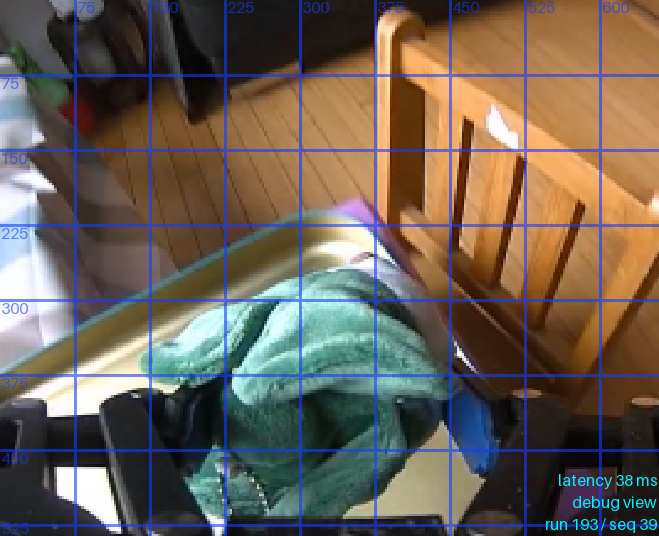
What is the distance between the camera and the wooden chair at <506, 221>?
13.7 inches
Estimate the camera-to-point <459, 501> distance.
9.7 inches
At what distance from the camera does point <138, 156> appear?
41.9 inches
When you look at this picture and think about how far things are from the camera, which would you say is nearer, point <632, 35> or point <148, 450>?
Point <148, 450>
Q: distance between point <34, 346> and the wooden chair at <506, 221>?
13.3 inches
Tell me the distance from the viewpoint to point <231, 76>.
40.9 inches
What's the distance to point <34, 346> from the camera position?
13.7 inches
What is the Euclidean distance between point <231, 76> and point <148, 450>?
41.8 inches
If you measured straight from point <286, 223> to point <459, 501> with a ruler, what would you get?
7.3 inches
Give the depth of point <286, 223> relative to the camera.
12.9 inches
